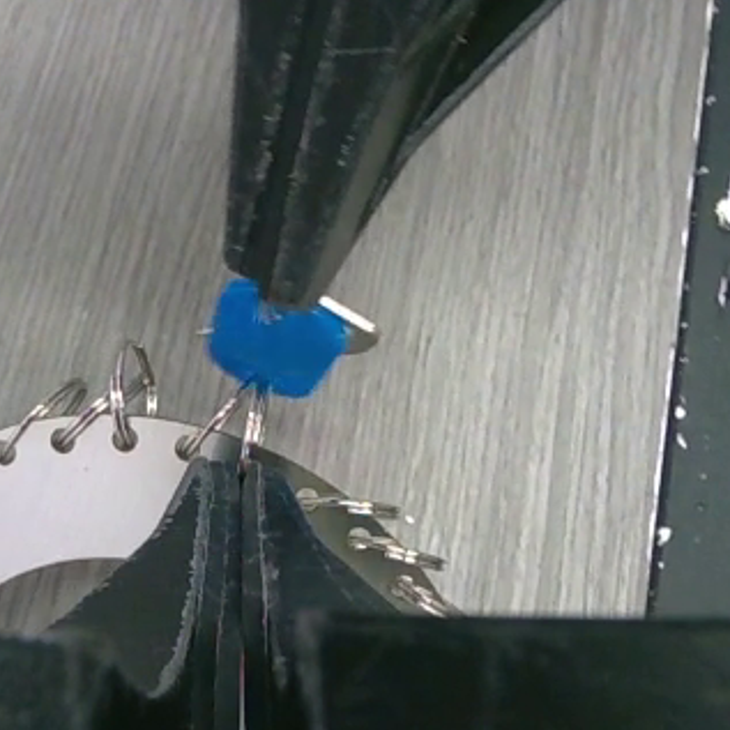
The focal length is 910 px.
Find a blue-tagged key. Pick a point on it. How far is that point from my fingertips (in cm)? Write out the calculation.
Where the fingertips would meet: pixel (239, 487), depth ≈ 14.9 cm
Blue-tagged key: pixel (275, 348), depth ≈ 14.4 cm
Ahead = object depth - fingertip depth = 14.4 - 14.9 = -0.5 cm
Right of the fingertips ≈ 0.6 cm
Down from the fingertips ≈ -2.3 cm
Distance = √(ahead² + right² + down²) = √((-0.5)² + 0.6² + (-2.3)²) = 2.4 cm
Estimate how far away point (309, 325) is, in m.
0.14
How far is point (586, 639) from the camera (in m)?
0.03
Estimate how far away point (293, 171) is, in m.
0.11
